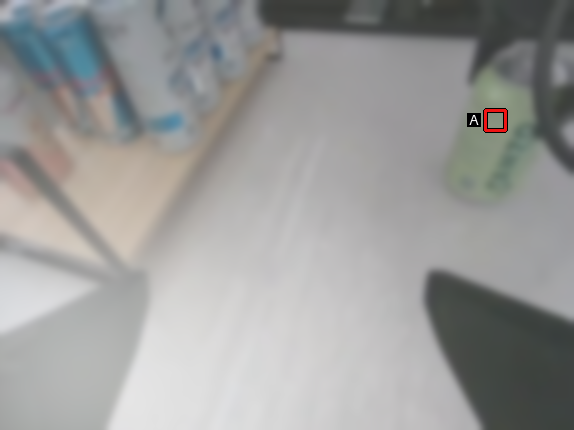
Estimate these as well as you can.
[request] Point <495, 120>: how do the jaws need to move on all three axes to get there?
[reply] 6.9 in to the right, 1.1 in up, 7.8 in forward
